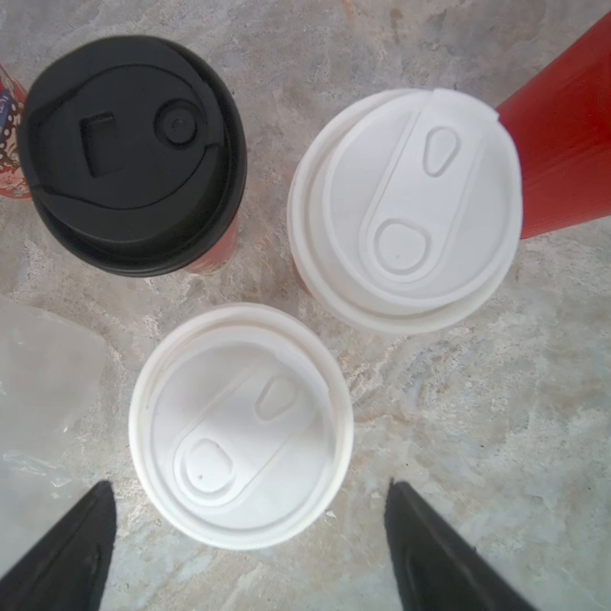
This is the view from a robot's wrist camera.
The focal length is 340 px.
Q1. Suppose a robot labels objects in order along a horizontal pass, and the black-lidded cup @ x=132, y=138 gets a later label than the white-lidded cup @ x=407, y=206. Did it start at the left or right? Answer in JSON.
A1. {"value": "right"}

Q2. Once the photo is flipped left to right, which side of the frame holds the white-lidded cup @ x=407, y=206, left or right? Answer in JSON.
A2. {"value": "left"}

